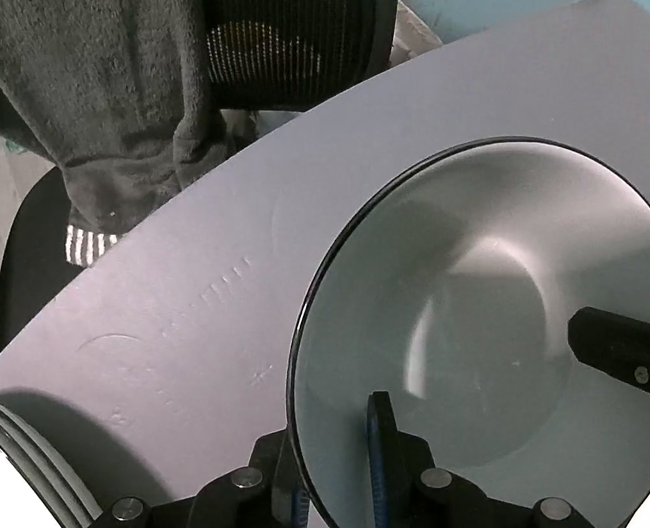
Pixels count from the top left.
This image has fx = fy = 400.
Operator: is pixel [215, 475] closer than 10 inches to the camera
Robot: Yep
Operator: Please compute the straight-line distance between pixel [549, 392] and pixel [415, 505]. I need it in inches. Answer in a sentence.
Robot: The direct distance between pixel [549, 392] and pixel [415, 505] works out to 4.1 inches.
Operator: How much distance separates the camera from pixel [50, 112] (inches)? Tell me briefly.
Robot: Measured from the camera, pixel [50, 112] is 10.8 inches away.
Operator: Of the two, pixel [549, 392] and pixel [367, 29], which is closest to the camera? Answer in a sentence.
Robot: Measured from the camera, the closer of pixel [549, 392] and pixel [367, 29] is pixel [549, 392].
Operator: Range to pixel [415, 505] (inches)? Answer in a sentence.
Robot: The distance from the camera to pixel [415, 505] comes out to 2.6 inches.
